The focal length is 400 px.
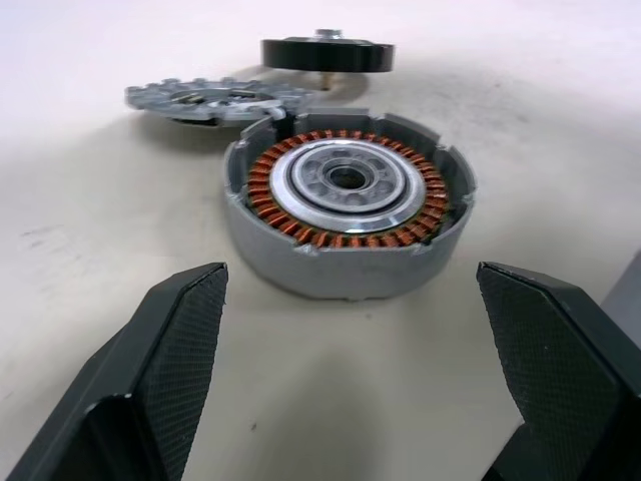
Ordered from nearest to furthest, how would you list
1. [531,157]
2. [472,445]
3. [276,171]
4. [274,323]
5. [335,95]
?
[472,445] → [274,323] → [276,171] → [531,157] → [335,95]

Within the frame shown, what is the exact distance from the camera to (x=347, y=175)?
150 mm

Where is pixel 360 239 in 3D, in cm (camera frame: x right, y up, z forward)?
(1.3, 0.1, 12.6)

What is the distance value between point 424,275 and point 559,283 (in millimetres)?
53

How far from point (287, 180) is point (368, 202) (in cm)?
3.0

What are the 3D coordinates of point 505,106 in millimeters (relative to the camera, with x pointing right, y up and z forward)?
(116, 86, 246)

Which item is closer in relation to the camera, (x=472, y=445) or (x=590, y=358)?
(x=590, y=358)

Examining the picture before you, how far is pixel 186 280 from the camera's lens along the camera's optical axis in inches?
3.27

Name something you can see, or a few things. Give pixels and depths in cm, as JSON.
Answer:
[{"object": "black-rimmed spoked rotor", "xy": [329, 54], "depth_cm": 21.1}]

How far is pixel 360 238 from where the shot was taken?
0.13 m

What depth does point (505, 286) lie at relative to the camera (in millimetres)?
84

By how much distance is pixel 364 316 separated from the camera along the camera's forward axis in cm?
13.0

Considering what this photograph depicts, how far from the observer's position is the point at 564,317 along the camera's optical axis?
69mm

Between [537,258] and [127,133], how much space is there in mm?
196

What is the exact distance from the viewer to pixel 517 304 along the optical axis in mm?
81

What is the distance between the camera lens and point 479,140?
0.705ft

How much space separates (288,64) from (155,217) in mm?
120

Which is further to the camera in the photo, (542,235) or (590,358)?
(542,235)
